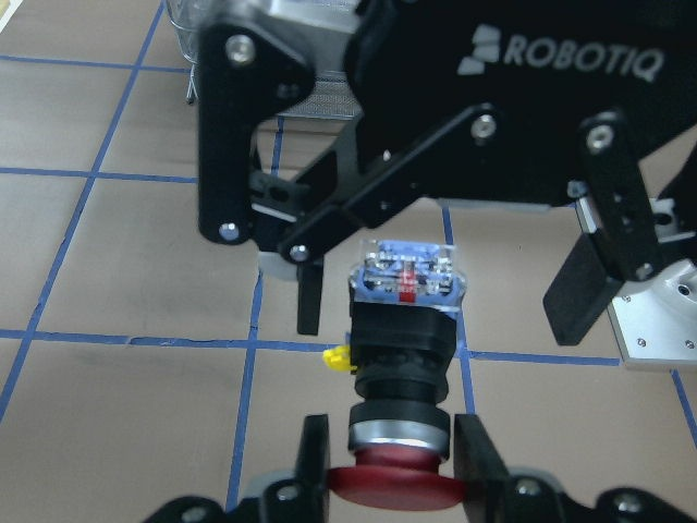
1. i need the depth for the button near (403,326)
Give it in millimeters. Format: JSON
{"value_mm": 156}
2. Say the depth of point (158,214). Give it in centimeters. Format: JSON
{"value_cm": 64.9}
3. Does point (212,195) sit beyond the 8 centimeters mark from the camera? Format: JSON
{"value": true}
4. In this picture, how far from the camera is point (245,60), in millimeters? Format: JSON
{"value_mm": 94}
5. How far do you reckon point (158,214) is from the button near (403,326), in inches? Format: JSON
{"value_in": 22.3}
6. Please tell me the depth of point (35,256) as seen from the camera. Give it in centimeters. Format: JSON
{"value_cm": 59.8}
